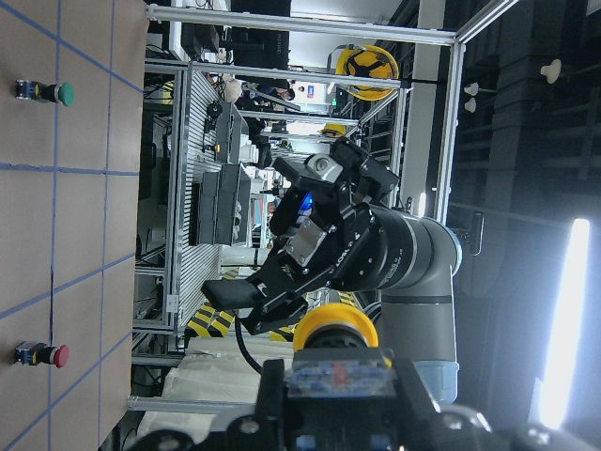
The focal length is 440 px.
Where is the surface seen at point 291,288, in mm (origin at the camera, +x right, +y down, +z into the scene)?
(-8, 44, 312)

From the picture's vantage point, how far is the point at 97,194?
1.023 m

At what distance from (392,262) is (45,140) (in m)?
0.721

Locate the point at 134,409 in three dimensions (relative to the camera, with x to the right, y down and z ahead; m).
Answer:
(-0.519, 0.561, 1.343)

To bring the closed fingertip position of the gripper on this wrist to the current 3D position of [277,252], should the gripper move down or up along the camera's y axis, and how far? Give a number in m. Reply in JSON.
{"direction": "up", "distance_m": 0.038}

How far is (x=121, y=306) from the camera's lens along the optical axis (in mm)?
1237

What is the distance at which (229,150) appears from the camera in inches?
106.18

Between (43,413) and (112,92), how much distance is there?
72.5 cm

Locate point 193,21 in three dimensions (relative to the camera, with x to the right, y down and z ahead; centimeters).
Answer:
(-31.2, -58.9, 124.4)

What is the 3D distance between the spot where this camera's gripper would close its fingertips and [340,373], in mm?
23

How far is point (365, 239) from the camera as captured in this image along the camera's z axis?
0.314 metres

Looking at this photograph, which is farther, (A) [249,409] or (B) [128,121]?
(B) [128,121]

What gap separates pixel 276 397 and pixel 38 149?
2.645 ft

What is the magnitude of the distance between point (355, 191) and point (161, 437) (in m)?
0.214

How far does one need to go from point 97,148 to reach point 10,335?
45.7 cm

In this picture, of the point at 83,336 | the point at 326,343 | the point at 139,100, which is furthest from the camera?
the point at 139,100

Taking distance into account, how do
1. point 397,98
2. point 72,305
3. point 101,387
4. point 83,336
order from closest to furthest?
1. point 72,305
2. point 83,336
3. point 101,387
4. point 397,98

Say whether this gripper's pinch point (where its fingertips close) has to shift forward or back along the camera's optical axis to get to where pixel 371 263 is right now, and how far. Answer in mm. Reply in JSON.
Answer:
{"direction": "forward", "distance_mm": 165}

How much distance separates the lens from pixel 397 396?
134 millimetres

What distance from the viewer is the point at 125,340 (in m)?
1.294

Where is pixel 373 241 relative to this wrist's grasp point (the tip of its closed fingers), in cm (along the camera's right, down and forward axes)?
(3.9, -4.7, 16.1)

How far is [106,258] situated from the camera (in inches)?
43.44

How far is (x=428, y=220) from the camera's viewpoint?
0.451m

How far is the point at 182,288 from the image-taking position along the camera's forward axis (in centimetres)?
202.2

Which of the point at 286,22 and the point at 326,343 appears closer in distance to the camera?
the point at 326,343

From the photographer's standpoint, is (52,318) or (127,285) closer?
(52,318)

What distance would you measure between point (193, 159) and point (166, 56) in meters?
0.461
